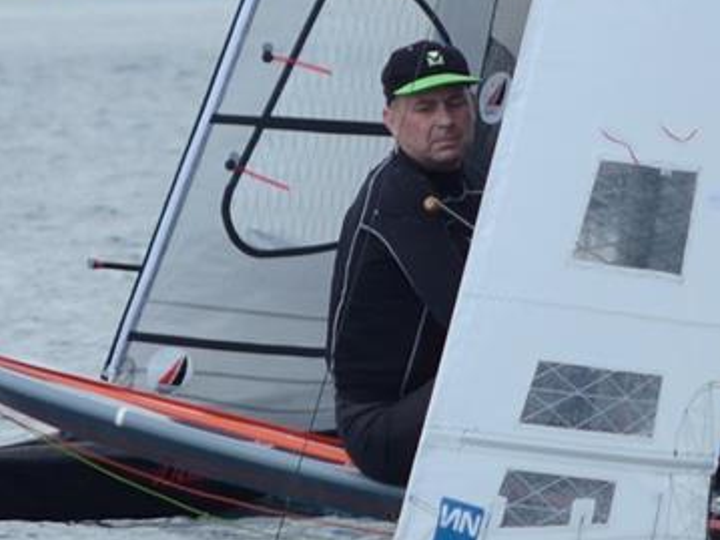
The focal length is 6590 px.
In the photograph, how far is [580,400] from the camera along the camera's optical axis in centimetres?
1731

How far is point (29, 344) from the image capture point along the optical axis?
4056 centimetres

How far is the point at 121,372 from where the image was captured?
25.8m

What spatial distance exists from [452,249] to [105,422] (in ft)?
12.2

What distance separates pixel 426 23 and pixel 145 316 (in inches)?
65.9

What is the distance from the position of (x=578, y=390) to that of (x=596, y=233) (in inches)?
16.3

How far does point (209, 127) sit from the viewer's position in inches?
1000

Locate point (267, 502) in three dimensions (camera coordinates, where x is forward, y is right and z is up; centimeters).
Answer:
(2630, -37, -93)

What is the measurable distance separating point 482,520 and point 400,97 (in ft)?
6.93

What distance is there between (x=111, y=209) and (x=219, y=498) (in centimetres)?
3534

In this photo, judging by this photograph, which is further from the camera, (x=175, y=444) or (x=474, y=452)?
(x=175, y=444)

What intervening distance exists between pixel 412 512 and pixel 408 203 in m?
1.89

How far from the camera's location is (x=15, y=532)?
27167mm

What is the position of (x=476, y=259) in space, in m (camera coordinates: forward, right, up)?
(17.25, 0.30, 0.03)

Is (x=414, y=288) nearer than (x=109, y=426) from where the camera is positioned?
Yes

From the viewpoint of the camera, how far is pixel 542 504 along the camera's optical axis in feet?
57.0

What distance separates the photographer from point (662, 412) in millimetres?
17296

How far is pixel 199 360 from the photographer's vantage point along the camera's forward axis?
25.8m

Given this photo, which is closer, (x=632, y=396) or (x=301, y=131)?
(x=632, y=396)

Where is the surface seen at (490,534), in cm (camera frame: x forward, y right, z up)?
(1735, 34, -70)

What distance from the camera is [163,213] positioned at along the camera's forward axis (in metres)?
26.0
